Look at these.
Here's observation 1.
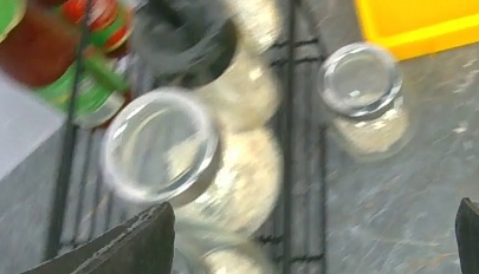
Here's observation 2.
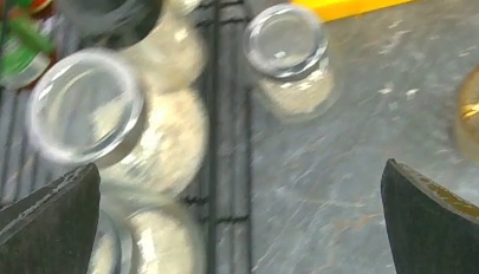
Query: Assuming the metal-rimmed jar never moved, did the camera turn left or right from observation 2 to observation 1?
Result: left
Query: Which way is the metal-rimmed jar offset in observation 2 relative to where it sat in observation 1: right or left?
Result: left
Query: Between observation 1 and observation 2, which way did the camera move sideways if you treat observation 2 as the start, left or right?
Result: left
